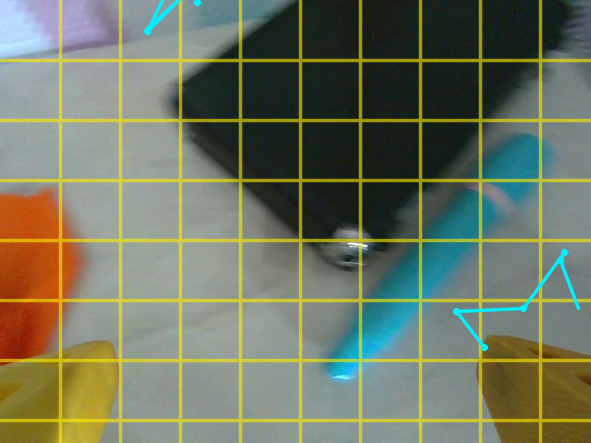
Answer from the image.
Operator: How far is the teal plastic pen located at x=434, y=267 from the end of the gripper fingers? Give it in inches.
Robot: 7.1 inches
